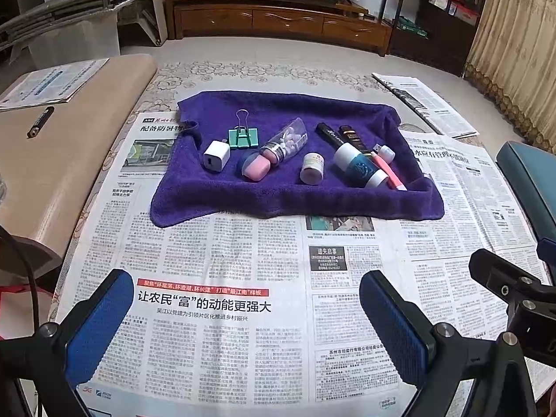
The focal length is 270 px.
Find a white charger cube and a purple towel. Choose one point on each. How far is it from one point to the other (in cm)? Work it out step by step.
White charger cube: pixel (215, 158), depth ≈ 33.6 cm
Purple towel: pixel (191, 192), depth ≈ 29.7 cm
Offset in the image plane ≈ 4.9 cm
Depth offset = 33.6 - 29.7 = 3.9 cm
Distance = sqrt(offset in the image plane^2 + depth offset^2) = sqrt(4.9^2 + 3.9^2) = 6.3 cm
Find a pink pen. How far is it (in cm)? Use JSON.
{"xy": [391, 173], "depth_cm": 34.6}
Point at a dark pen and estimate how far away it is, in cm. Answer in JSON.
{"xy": [44, 116], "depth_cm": 35.5}
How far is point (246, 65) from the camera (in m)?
0.587
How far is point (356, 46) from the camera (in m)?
1.889
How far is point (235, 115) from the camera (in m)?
0.426
